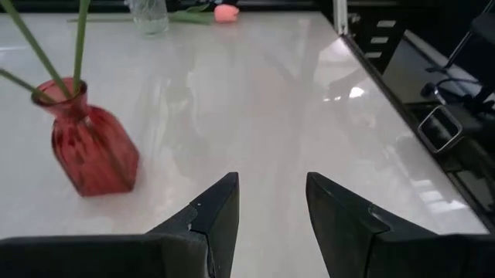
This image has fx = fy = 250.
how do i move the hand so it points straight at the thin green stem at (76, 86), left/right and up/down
Left 14.6 cm / up 3.0 cm
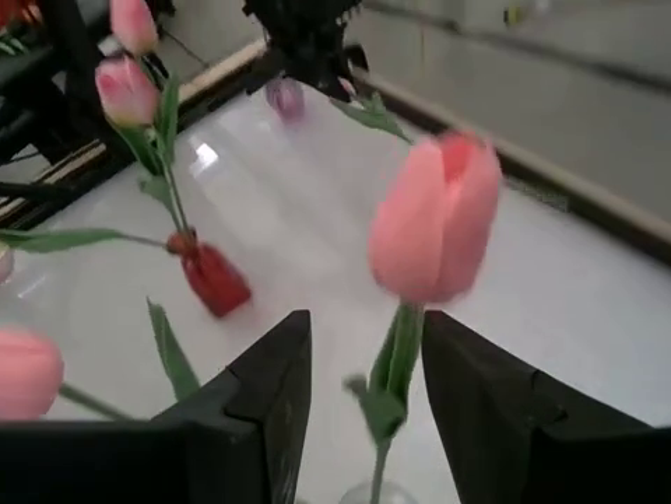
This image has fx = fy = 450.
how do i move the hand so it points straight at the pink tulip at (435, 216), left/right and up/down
Right 1.6 cm / up 2.6 cm
